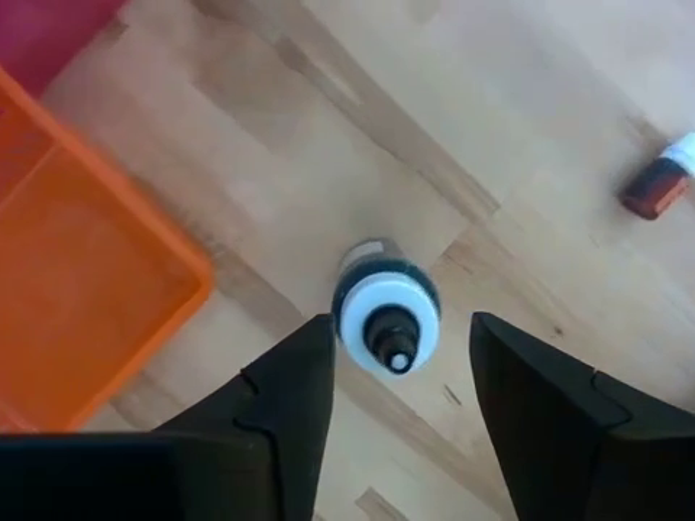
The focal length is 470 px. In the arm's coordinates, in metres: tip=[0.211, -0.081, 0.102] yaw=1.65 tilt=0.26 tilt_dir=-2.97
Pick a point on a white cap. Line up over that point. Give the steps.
White cap: at (387, 307)
Going straight down, the gripper lands at: (412, 331)
Offset right in the image ≈ -0.006 m
Offset up in the image ≈ 0.004 m
Image right, in the arm's axes = (cos(yaw), sin(yaw)) = (cos(1.65), sin(1.65)) = (-0.079, 0.997)
Image up, in the arm's axes = (-sin(yaw), cos(yaw)) = (-0.997, -0.079)
Move = offset right · image right + offset up · image up = -0.006 · (-0.079, 0.997) + 0.004 · (-0.997, -0.079) = (-0.004, -0.006) m
New position = tip + move = (0.211, -0.081) + (-0.004, -0.006) = (0.207, -0.087) m
Distance to move = √((-0.004)² + (-0.006)²) = 0.007 m
Lined up before the move (within 0.02 m)? 0.007 < 0.02, so yes
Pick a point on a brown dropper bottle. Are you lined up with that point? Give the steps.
Brown dropper bottle: at (668, 172)
Going straight down, the gripper lands at: (412, 331)
Offset right in the image ≈ 0.118 m
Offset up in the image ≈ 0.046 m
Image right, in the arm's axes = (cos(yaw), sin(yaw)) = (cos(1.65), sin(1.65)) = (-0.079, 0.997)
Image up, in the arm's axes = (-sin(yaw), cos(yaw)) = (-0.997, -0.079)
Move = offset right · image right + offset up · image up = 0.118 · (-0.079, 0.997) + 0.046 · (-0.997, -0.079) = (-0.055, 0.114) m
New position = tip + move = (0.211, -0.081) + (-0.055, 0.114) = (0.156, 0.033) m
Distance to move = √((-0.055)² + 0.114²) = 0.127 m
Lined up (within 0.02 m)? 0.127 ≥ 0.02, so no
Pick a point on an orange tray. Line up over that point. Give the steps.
Orange tray: at (39, 290)
Going straight down, the gripper lands at: (412, 331)
Offset right in the image ≈ -0.167 m
Offset up in the image ≈ -0.008 m, ignoring height (the point only appears above the landing spot because of the viewpoint)
Image right, in the arm's axes = (cos(yaw), sin(yaw)) = (cos(1.65), sin(1.65)) = (-0.079, 0.997)
Image up, in the arm's axes = (-sin(yaw), cos(yaw)) = (-0.997, -0.079)
Move = offset right · image right + offset up · image up = -0.167 · (-0.079, 0.997) + (-0.008) · (-0.997, -0.079) = (0.021, -0.166) m
New position = tip + move = (0.211, -0.081) + (0.021, -0.166) = (0.232, -0.247) m
Distance to move = √(0.021² + (-0.166)²) = 0.167 m
Lined up before the move (within 0.02 m)? 0.167 ≥ 0.02, so no
